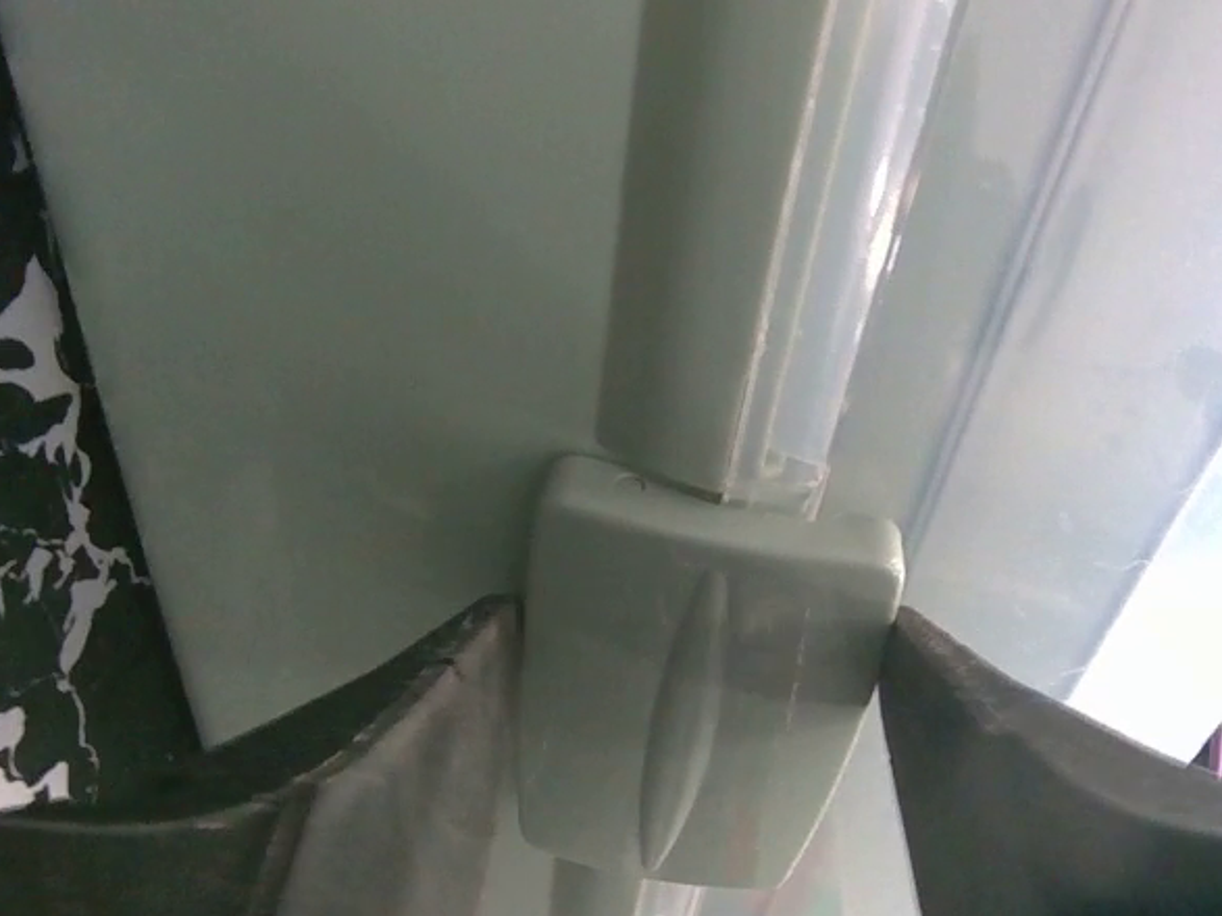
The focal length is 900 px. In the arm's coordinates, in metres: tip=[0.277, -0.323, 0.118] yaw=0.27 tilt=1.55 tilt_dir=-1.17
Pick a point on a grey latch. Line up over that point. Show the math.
Grey latch: at (708, 698)
Spot straight below the gripper: (13, 535)
Gap right in the image ≈ -0.002 m
Gap up in the image ≈ 0.014 m, ignoring height (the point only appears below the landing spot because of the viewpoint)
Image right, in the arm's axes = (cos(yaw), sin(yaw)) = (cos(0.27), sin(0.27)) = (0.964, 0.267)
Image up, in the arm's axes = (-sin(yaw), cos(yaw)) = (-0.267, 0.964)
Move = gap right · image right + gap up · image up = -0.002 · (0.964, 0.267) + 0.014 · (-0.267, 0.964) = (-0.006, 0.013) m
Target = tip + move = (0.277, -0.323) + (-0.006, 0.013) = (0.271, -0.310) m
Length of the move = √((-0.006)² + 0.013²) = 0.014 m
Lined up before the move (within 0.02 m)? 0.014 < 0.02, so yes
